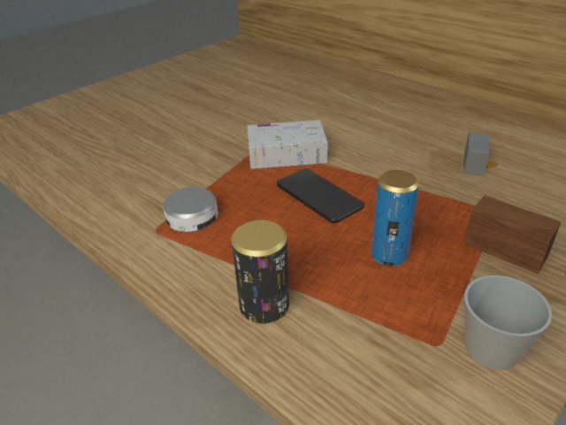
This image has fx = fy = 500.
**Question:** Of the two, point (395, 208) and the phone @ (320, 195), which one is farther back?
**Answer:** the phone @ (320, 195)

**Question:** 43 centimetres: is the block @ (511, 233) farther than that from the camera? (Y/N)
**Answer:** Y

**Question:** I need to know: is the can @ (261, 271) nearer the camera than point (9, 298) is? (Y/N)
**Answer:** Y

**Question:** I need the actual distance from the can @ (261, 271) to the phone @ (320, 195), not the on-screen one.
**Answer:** 30 centimetres

